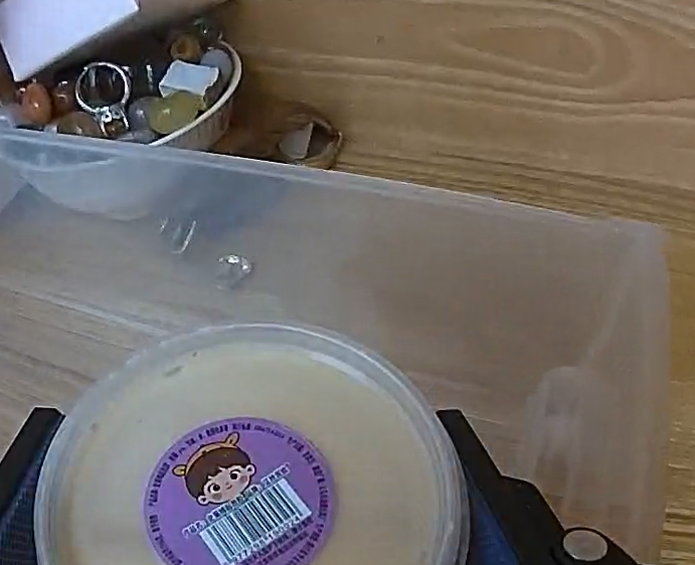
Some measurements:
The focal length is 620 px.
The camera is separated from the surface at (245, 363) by 0.106m.
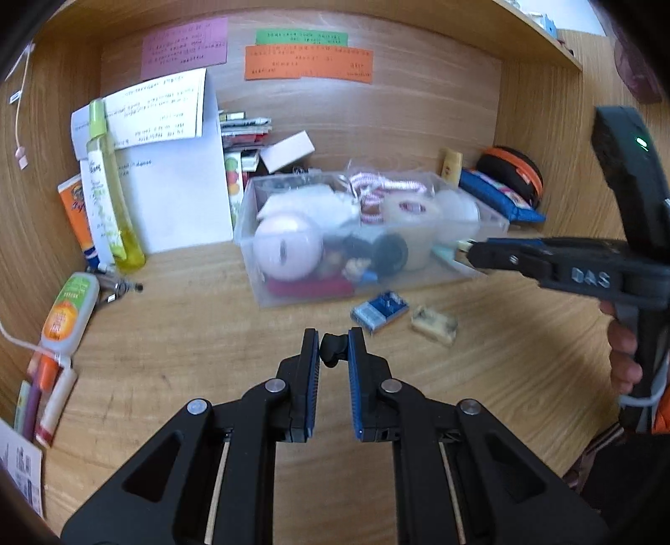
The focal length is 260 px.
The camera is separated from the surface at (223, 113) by 0.299m.
